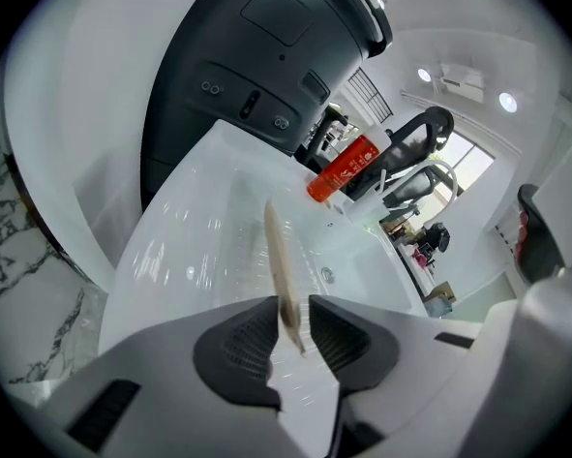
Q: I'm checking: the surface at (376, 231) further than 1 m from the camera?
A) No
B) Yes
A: A
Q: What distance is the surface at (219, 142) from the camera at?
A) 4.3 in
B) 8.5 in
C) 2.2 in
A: B
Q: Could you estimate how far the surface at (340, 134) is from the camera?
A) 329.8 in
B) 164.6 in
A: B
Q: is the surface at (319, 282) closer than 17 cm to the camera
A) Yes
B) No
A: B
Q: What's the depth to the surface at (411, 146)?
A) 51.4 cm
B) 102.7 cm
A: A
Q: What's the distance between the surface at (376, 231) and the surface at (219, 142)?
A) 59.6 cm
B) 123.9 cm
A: A
